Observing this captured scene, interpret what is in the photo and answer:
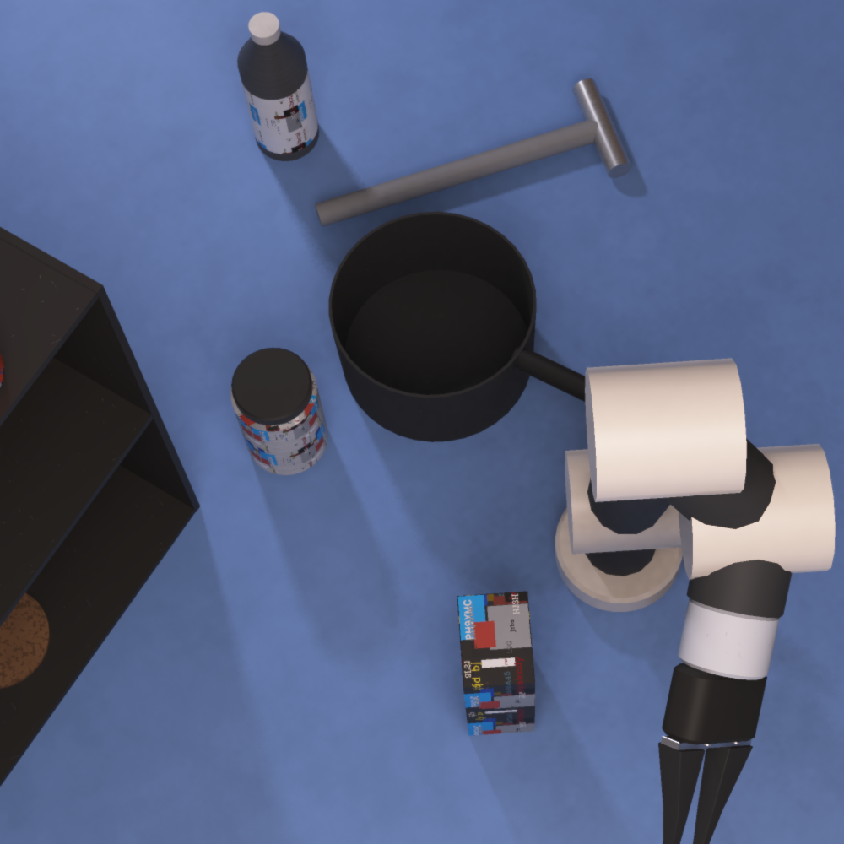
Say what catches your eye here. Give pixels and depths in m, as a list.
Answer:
- hammer (494, 161): 2.019 m
- box (497, 662): 1.657 m

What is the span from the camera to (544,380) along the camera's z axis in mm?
1820

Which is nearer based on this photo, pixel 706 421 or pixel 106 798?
pixel 706 421

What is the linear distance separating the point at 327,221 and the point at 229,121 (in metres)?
0.175

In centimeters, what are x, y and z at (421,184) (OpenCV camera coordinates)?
(0.0, -24.7, 201.3)

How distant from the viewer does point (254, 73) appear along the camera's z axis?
1.926 metres

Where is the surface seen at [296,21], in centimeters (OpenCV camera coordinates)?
(-13.8, -44.1, 213.0)

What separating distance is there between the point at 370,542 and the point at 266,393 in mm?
190

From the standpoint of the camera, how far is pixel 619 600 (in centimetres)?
181.4

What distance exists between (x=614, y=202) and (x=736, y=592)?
72.9 cm

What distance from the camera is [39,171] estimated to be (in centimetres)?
207.0

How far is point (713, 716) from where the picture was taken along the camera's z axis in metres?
1.396

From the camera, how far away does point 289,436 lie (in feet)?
5.992

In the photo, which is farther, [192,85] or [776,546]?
[192,85]

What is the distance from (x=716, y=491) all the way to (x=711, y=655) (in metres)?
0.138

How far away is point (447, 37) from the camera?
83.13 inches

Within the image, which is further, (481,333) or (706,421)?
(481,333)

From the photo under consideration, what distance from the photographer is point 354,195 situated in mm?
2010
